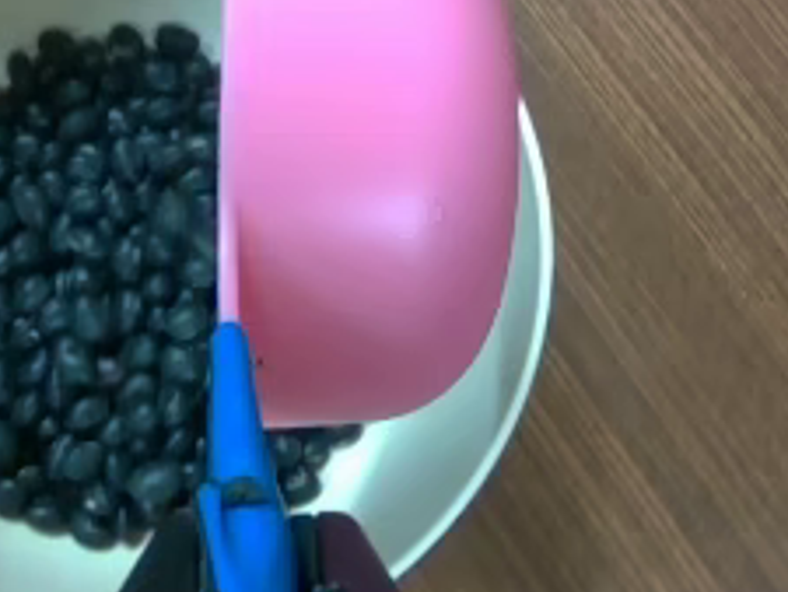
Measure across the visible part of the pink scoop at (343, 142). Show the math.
Real size ≈ 3.4 cm
Edges: (221, 141), (515, 145)
Size in pixels = √((515 - 221)² + (145 - 141)²) = 294 px
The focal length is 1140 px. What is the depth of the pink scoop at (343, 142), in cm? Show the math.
Depth = focal length · real size / size in pixels = 1140 · 3.4 / 294 = 13.2 cm
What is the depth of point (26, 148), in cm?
27.9
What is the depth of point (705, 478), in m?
0.312
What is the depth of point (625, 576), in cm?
30.5
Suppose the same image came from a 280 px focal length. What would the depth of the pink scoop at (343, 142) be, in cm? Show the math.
Depth = focal length · real size / size in pixels = 280 · 3.4 / 294 = 3.2 cm
